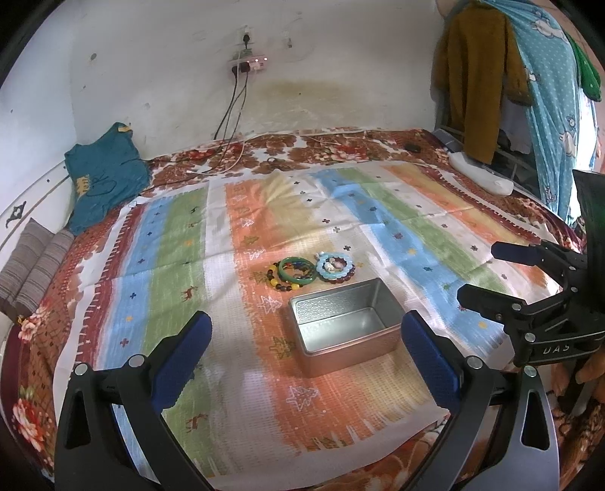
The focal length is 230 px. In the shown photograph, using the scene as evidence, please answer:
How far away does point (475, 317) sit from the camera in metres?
0.333

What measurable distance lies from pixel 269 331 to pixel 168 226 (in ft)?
1.420

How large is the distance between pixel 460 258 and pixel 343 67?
1067 mm

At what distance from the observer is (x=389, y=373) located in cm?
27.1

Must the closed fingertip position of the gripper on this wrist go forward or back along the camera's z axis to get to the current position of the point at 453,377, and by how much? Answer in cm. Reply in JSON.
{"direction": "back", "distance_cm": 7.2}

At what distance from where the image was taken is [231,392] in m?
0.245

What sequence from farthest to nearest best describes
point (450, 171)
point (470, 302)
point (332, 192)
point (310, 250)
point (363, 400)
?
1. point (450, 171)
2. point (332, 192)
3. point (310, 250)
4. point (363, 400)
5. point (470, 302)

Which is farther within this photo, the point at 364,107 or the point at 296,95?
the point at 364,107

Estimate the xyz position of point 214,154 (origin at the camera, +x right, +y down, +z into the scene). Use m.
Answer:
(-0.420, -0.431, 0.938)

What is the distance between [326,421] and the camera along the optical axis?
216mm

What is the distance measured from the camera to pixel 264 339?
1.046 feet

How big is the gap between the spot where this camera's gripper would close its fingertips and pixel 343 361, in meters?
0.184

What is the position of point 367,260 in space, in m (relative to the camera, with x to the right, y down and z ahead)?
(0.124, 0.023, 0.463)

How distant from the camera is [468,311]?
0.349 metres

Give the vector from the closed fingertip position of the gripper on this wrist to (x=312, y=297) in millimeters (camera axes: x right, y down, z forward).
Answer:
(8, 32, 185)

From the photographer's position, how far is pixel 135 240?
50.5 cm

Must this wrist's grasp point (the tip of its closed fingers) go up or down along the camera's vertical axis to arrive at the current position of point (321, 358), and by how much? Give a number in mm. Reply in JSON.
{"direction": "down", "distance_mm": 93}

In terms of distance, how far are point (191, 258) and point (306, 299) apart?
0.288 metres

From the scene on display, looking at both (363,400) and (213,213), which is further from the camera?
(213,213)

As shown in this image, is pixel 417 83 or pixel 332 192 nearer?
pixel 332 192

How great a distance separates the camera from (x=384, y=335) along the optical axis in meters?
0.263

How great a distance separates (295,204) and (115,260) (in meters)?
0.518

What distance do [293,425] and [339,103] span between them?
4.251ft

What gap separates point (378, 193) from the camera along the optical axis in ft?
2.345

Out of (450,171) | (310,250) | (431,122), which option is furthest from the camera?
(431,122)

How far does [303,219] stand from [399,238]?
242 millimetres

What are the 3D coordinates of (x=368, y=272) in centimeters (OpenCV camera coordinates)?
(11.8, 4.6, 43.5)
